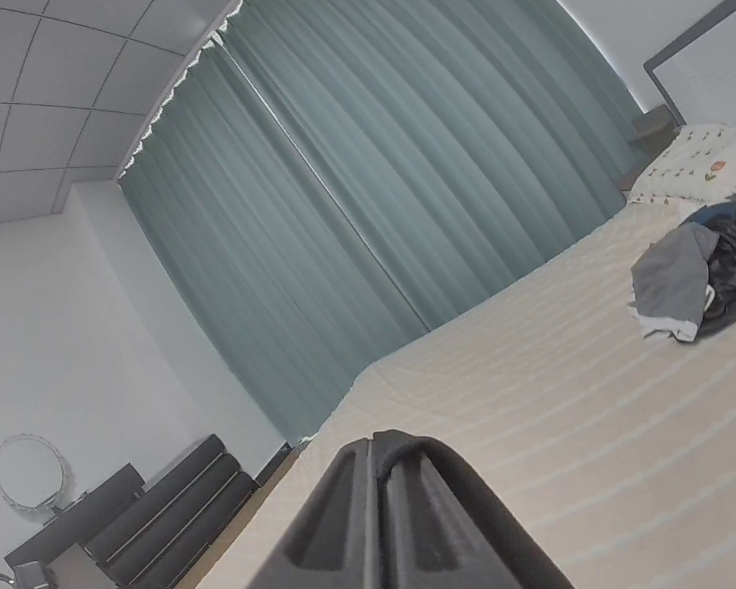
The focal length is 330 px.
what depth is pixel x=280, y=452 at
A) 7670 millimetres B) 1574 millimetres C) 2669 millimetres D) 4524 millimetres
C
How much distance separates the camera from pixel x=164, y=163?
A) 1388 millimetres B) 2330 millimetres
B
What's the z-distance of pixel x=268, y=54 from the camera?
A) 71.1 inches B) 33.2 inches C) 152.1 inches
A
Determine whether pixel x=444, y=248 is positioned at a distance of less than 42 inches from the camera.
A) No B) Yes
A
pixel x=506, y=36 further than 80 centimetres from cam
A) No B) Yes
B
